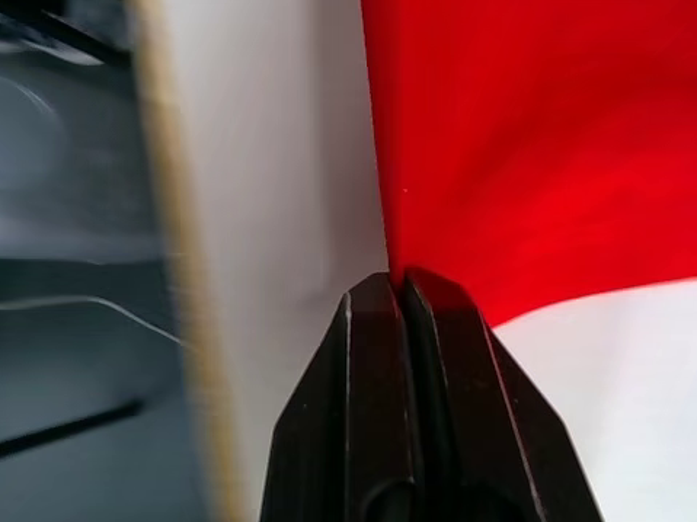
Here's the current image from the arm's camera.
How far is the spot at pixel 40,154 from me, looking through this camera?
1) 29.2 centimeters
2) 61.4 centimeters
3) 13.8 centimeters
1)
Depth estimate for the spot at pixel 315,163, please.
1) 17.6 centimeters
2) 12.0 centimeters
2)
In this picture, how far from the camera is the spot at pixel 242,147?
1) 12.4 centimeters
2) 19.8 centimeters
1)
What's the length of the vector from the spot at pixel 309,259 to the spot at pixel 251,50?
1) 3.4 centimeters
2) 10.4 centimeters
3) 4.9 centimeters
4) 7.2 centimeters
3)
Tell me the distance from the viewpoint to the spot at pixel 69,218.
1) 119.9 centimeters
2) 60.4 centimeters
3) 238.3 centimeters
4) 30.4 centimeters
4)
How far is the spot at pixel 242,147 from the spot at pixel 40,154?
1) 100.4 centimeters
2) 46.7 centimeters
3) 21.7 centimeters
3)
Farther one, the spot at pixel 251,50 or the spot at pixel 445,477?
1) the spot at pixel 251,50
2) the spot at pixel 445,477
1)
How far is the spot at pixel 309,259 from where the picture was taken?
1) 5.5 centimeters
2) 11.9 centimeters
2)
